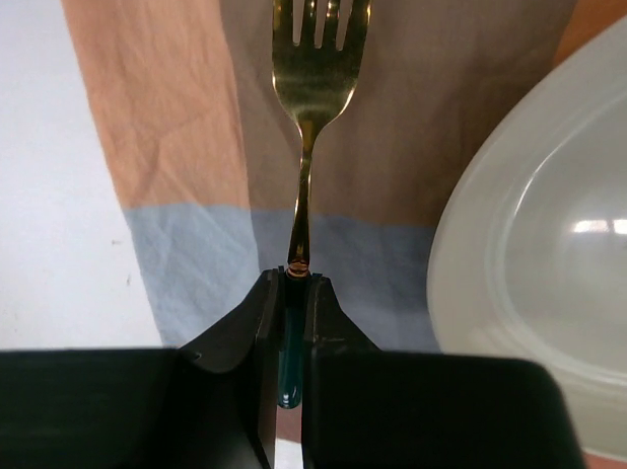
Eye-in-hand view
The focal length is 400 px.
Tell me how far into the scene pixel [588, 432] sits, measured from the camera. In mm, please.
181 millimeters
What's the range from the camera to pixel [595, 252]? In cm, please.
14.8 centimeters
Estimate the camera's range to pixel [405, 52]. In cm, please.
12.4 centimeters
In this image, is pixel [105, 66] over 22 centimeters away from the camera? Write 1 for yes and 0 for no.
0
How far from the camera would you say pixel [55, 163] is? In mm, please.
185 millimeters
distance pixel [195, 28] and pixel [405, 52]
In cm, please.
6.9 centimeters
